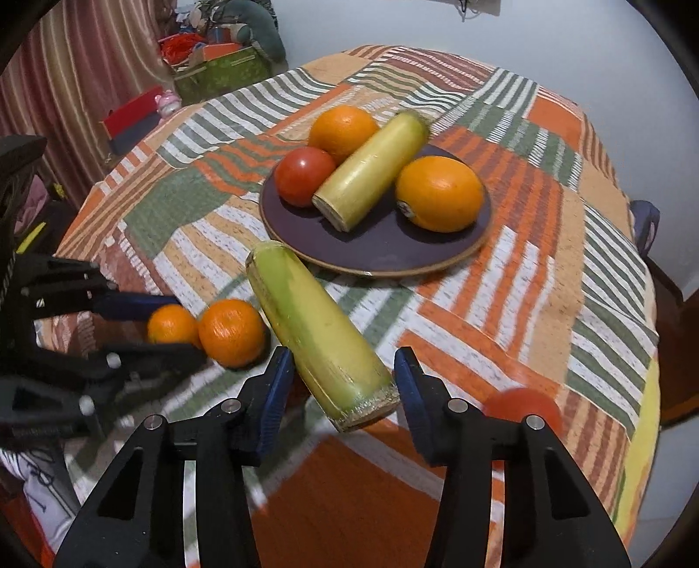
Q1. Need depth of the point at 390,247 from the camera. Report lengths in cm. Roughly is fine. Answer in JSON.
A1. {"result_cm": 19}

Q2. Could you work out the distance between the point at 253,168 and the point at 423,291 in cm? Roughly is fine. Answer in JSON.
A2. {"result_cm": 22}

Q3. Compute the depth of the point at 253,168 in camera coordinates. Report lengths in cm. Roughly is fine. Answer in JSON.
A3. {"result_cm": 26}

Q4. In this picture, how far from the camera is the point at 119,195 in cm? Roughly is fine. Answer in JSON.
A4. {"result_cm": 27}

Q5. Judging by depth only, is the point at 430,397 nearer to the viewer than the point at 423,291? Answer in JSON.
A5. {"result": true}

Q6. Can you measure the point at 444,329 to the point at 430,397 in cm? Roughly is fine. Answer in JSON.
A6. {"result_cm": 7}

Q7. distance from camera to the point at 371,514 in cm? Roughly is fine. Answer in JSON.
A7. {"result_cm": 10}

